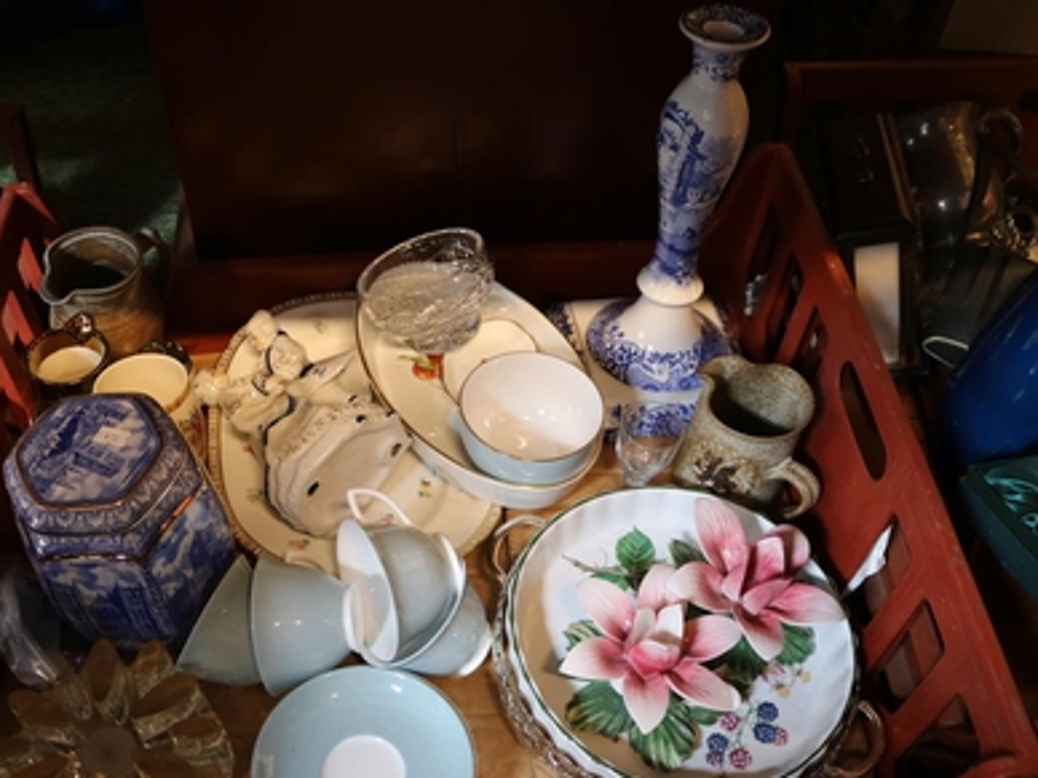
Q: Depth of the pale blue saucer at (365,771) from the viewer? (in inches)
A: 35.6 in
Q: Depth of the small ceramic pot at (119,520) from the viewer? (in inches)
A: 33.5 in
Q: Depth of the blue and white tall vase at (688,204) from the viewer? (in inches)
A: 39.1 in
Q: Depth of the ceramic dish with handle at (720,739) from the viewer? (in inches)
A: 35.5 in
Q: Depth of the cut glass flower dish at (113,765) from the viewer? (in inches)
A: 34.2 in
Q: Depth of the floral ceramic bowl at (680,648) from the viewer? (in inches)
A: 35.7 in
